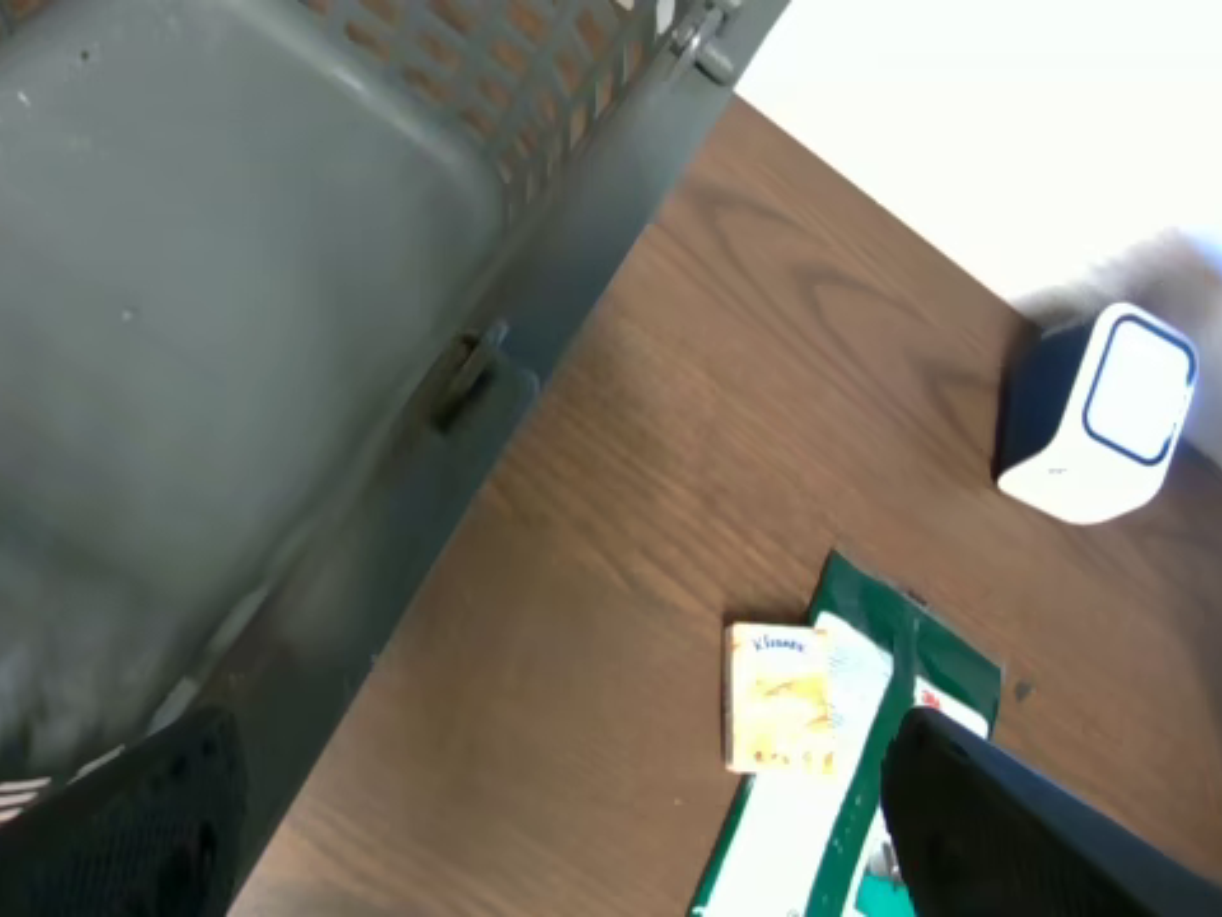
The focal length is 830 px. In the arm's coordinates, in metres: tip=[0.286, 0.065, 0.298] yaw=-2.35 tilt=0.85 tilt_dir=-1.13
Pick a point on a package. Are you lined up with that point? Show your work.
Package: at (803, 862)
Going straight down, the gripper lands at: (307, 739)
Gap right in the picture ≈ 0.252 m
Gap up in the picture ≈ -0.057 m
Picture right, in the arm's axes = (cos(yaw), sin(yaw)) = (cos(-2.35), sin(-2.35)) = (-0.703, -0.711)
Picture up, in the arm's axes = (-sin(yaw), cos(yaw)) = (0.711, -0.703)
Move = gap right · picture right + gap up · picture up = 0.252 · (-0.703, -0.711) + (-0.057) · (0.711, -0.703) = (-0.218, -0.139) m
Goal = tip + move = (0.286, 0.065) + (-0.218, -0.139) = (0.068, -0.074) m
Length of the move = √((-0.218)² + (-0.139)²) = 0.259 m
Lined up (within 0.02 m)? 0.259 ≥ 0.02, so no
